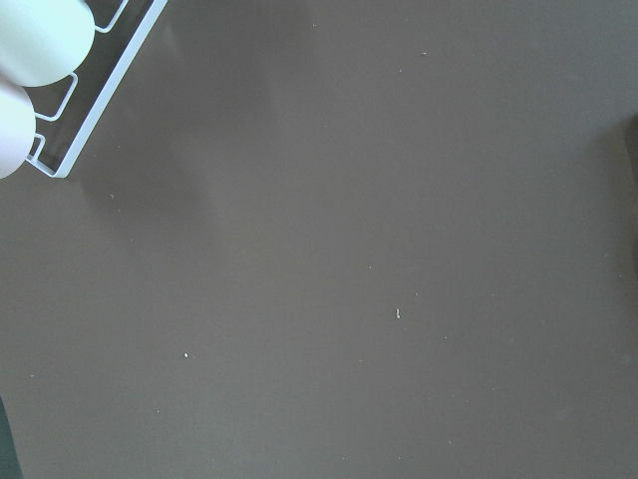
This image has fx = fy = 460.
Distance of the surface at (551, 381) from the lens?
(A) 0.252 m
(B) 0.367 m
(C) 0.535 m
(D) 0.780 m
(B)
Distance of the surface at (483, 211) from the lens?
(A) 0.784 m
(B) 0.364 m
(B)
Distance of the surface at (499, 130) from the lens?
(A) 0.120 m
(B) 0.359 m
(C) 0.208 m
(B)
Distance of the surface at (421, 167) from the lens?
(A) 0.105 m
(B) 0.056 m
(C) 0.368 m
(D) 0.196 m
(C)
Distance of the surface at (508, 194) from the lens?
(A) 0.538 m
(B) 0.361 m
(B)
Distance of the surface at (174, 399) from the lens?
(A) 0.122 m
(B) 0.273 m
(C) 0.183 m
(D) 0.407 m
(D)
